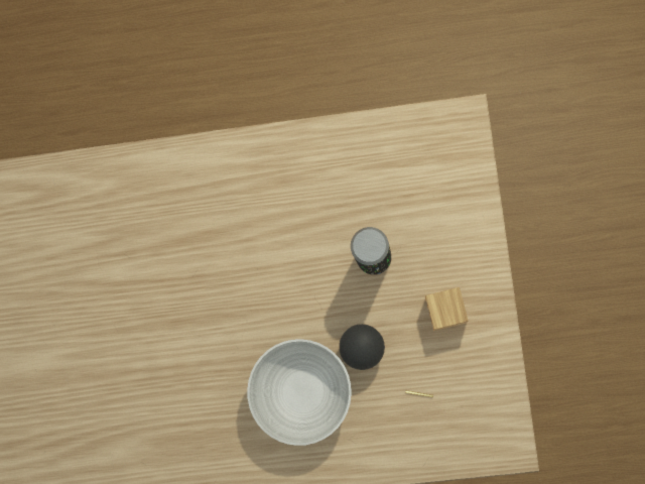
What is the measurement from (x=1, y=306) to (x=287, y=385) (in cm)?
46.8

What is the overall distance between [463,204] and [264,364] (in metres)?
0.381

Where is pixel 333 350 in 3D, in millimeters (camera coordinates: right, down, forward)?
(16, 162, 1397)

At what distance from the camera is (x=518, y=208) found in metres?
2.102

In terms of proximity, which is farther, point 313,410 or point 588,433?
point 588,433

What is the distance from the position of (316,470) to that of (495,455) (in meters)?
0.260

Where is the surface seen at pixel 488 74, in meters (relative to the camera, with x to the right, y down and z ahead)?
(0.381, -0.386, 2.152)

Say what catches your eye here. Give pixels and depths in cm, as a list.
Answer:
- ball [362, 347]: 132.7 cm
- bowl [298, 392]: 139.0 cm
- cube [446, 309]: 133.9 cm
- can [371, 250]: 127.7 cm

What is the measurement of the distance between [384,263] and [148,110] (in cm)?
108.5

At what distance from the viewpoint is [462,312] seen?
4.383ft

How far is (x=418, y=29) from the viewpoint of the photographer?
218.4 centimetres

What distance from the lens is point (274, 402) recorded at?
1.386 metres

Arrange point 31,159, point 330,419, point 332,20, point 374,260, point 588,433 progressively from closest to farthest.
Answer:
1. point 374,260
2. point 330,419
3. point 31,159
4. point 588,433
5. point 332,20

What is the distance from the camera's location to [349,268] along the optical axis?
1.412 m

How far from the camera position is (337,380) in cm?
137.4

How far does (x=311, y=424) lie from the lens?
1.373m

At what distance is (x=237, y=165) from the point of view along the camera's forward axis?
145.3 centimetres
